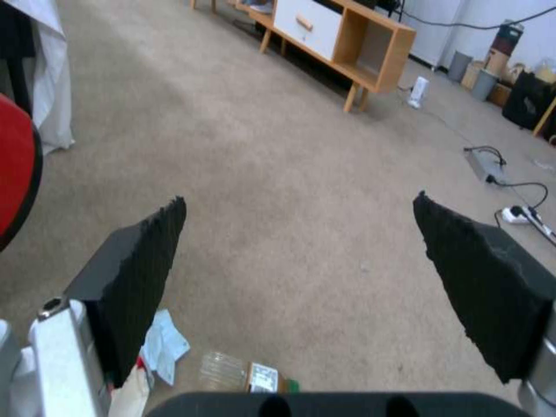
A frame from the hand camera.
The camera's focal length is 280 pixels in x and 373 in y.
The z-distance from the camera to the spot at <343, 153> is 1.24 m.
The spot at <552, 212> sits 1.46 m from the camera.
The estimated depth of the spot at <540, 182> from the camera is 1.76 m.
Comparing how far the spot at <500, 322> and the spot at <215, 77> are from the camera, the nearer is the spot at <500, 322>.
